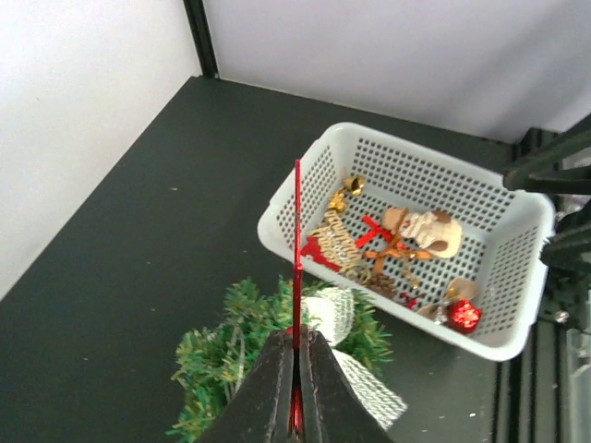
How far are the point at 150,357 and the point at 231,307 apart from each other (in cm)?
28.9

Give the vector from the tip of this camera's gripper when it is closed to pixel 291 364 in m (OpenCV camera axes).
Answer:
(-0.002, -0.004, -0.020)

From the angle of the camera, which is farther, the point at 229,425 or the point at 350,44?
the point at 350,44

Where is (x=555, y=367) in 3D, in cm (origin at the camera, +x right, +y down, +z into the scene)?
(34.7, 19.4, 48.2)

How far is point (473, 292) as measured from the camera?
522mm

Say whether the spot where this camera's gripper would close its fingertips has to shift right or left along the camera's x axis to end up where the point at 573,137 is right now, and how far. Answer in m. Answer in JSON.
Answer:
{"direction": "right", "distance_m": 0.152}

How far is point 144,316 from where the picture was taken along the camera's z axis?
0.536 metres

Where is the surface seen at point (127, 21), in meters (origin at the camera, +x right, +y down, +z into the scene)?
(-0.298, -0.357, 0.633)

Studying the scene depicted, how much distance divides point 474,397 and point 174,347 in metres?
0.406

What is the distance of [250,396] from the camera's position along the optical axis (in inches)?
2.38

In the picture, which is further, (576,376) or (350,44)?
(350,44)

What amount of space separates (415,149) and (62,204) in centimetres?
59.0

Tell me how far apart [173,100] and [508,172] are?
0.752 meters

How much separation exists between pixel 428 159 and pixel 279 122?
33.0 centimetres

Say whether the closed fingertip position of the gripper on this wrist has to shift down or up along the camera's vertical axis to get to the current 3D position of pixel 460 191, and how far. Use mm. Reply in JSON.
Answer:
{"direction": "up", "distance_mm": 83}

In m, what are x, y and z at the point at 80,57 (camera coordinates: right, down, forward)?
(-0.341, -0.262, 0.566)

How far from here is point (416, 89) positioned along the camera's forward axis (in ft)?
2.471

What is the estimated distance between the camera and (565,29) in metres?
0.577

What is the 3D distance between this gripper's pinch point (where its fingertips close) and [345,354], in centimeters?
17.9

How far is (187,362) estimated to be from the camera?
26.9cm

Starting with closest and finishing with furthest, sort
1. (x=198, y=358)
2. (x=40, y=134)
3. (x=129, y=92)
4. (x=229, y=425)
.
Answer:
(x=229, y=425)
(x=198, y=358)
(x=40, y=134)
(x=129, y=92)

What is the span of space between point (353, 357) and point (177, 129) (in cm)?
63.4

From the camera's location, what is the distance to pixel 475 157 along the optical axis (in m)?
0.698

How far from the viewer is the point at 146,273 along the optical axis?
573 millimetres

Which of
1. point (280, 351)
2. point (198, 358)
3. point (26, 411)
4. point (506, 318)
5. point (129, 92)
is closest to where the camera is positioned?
point (280, 351)

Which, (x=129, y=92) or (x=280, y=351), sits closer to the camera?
(x=280, y=351)

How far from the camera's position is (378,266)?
0.557 metres
